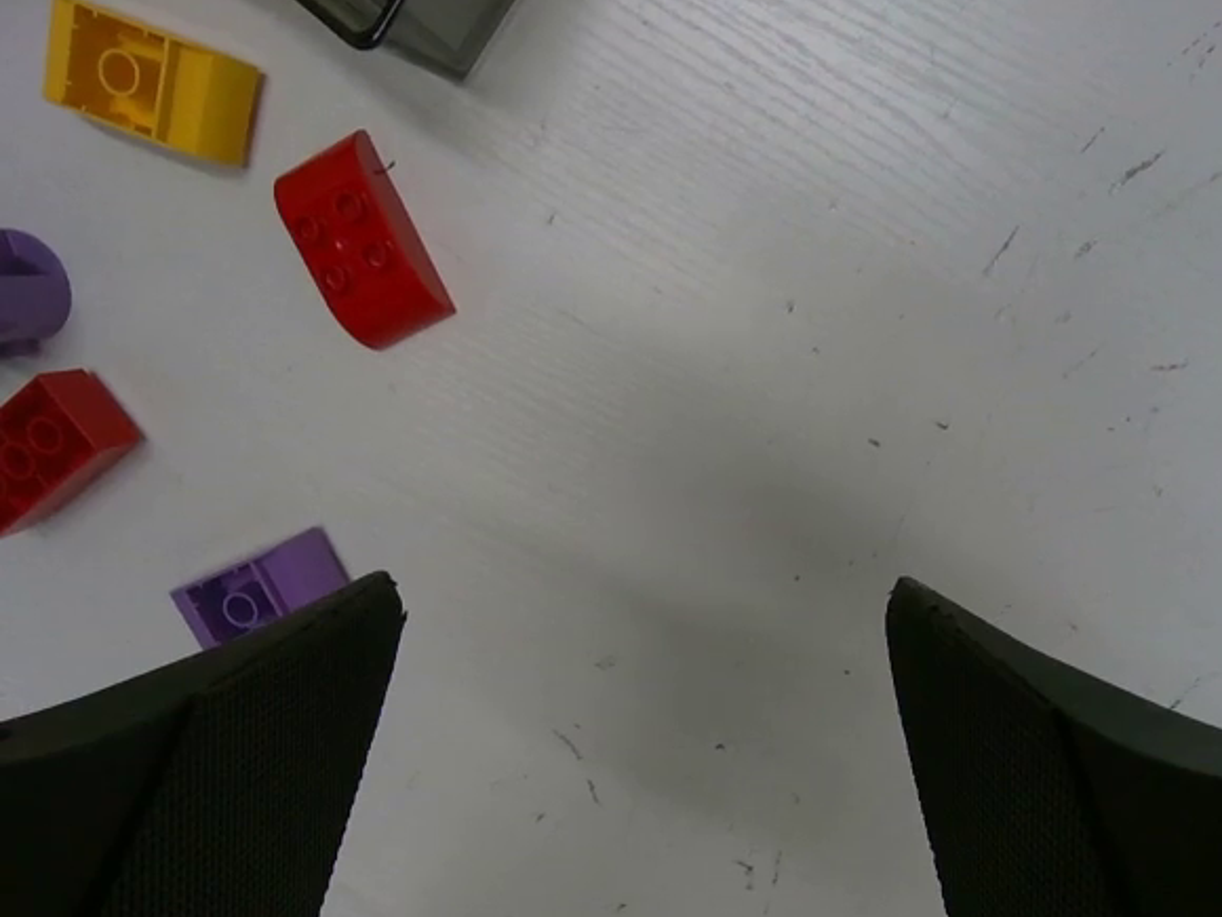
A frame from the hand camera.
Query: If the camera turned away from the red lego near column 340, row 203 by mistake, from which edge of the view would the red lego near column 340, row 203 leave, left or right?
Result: left
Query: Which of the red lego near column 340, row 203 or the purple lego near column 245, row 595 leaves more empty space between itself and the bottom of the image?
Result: the red lego
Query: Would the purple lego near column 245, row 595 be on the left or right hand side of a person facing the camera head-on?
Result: right
